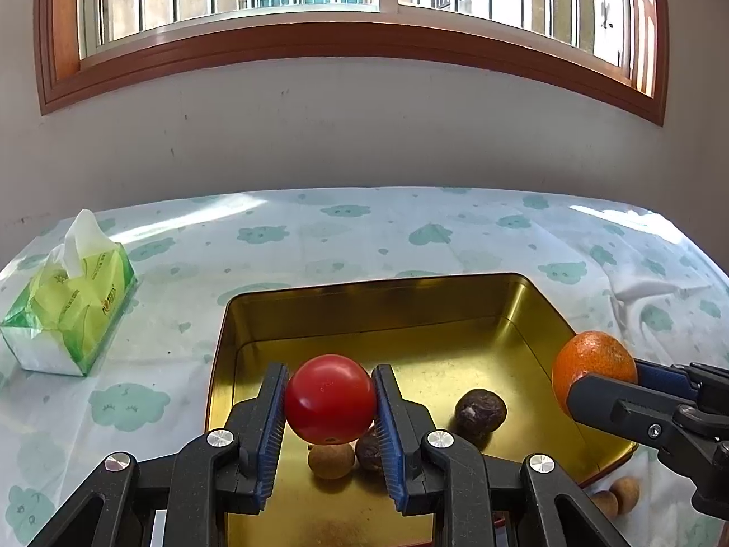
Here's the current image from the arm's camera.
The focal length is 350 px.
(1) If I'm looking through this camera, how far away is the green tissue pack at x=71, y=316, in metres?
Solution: 0.221
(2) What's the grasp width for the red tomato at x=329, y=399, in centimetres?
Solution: 2.9
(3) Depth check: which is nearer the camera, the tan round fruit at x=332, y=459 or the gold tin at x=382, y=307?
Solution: tan round fruit
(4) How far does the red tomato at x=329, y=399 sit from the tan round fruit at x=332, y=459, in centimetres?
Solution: 8.9
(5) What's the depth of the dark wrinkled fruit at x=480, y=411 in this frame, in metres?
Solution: 0.184
